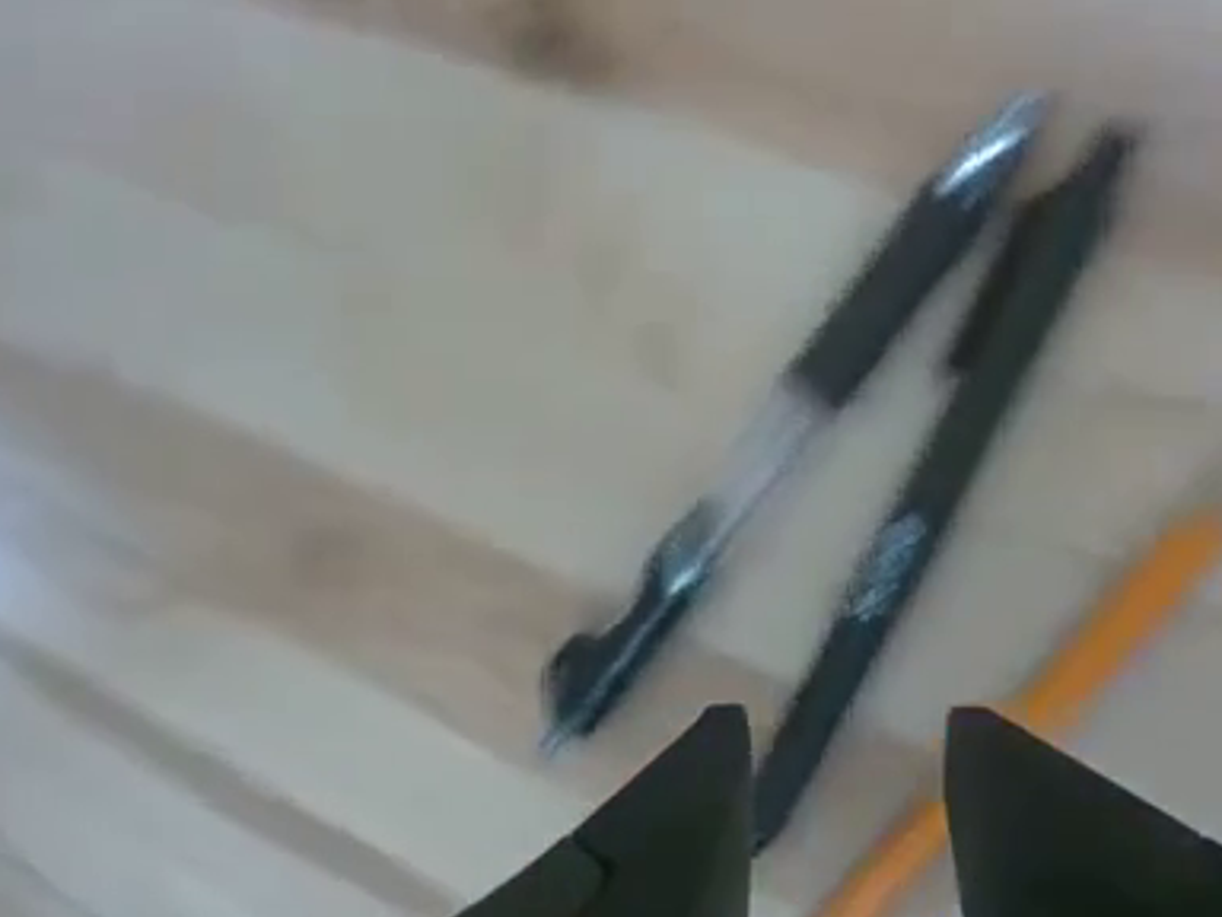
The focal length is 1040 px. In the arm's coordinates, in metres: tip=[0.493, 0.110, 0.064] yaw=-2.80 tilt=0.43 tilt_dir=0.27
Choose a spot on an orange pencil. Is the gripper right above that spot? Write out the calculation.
Orange pencil: at (1083, 670)
Where the gripper would land: (993, 550)
Error right in the image ≈ 0.017 m
Error up in the image ≈ -0.017 m
Image right, in the arm's axes = (cos(yaw), sin(yaw)) = (cos(-2.80), sin(-2.80)) = (-0.942, -0.335)
Image up, in the arm's axes = (-sin(yaw), cos(yaw)) = (0.335, -0.942)
Move = error right · image right + error up · image up = 0.017 · (-0.942, -0.335) + (-0.017) · (0.335, -0.942) = (-0.022, 0.010) m
Goal = tip + move = (0.493, 0.110) + (-0.022, 0.010) = (0.471, 0.120) m
Length of the move = √((-0.022)² + 0.010²) = 0.024 m
Lined up (within 0.02 m)? 0.024 ≥ 0.02, so no
